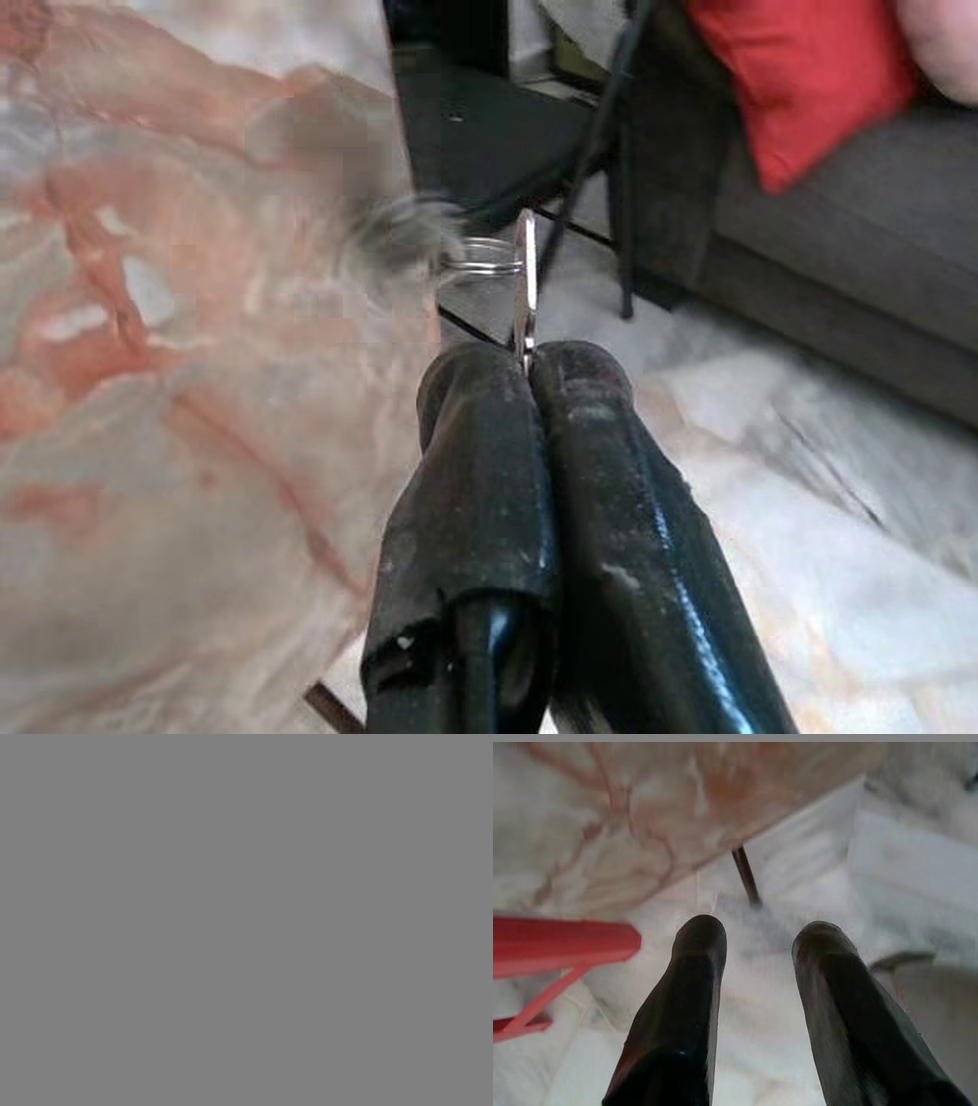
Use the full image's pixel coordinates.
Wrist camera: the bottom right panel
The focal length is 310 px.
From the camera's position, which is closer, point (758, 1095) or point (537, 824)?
point (537, 824)

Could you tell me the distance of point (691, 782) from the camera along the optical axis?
231 mm

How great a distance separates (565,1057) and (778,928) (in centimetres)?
56.8

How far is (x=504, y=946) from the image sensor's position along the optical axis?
0.385 m

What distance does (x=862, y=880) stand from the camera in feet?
2.028

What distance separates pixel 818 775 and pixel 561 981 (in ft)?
1.755

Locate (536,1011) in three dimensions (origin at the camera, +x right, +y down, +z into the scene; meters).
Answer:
(-0.390, 0.166, 0.582)

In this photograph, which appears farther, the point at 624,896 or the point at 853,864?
the point at 853,864

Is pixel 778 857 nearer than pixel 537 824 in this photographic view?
No

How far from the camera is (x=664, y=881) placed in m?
0.385

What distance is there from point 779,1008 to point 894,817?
0.452 meters

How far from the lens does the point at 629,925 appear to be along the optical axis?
662mm

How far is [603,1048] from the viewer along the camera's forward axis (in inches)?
26.82

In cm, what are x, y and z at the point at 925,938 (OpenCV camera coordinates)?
(37.0, 2.6, 60.3)

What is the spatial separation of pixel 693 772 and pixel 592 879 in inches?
5.63

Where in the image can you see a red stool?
(561, 947)

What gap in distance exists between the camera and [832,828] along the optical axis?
62.5 cm

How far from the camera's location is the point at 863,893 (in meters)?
0.618
